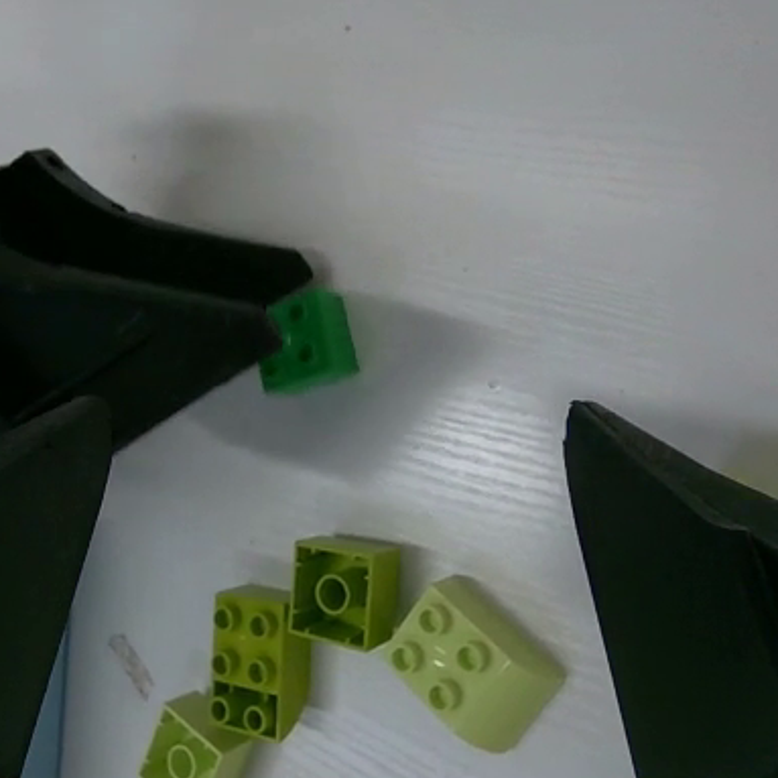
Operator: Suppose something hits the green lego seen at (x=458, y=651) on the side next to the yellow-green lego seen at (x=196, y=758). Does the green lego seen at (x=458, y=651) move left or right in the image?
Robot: right
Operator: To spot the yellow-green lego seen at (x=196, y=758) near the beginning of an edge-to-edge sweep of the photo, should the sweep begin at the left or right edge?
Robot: left
